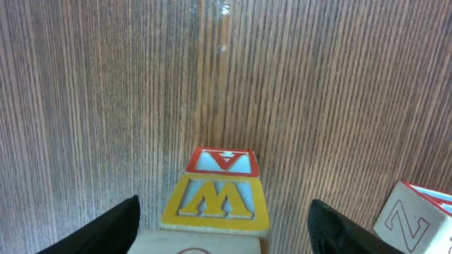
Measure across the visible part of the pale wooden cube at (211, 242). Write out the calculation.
Actual size ≈ 3.0 cm
Edge pixels: (134, 242), (259, 242)
Size in the image = 259 - 134 = 125 px
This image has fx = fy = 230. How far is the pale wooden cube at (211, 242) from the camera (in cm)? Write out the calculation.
Distance = focal length * actual size / size in the image = 230 * 3.0 / 125 = 5.5 cm
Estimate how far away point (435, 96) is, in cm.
10.5
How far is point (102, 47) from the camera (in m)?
0.11
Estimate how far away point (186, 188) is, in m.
0.08
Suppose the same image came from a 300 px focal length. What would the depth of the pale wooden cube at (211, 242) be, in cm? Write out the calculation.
Distance = focal length * actual size / size in the image = 300 * 3.0 / 125 = 7.2 cm
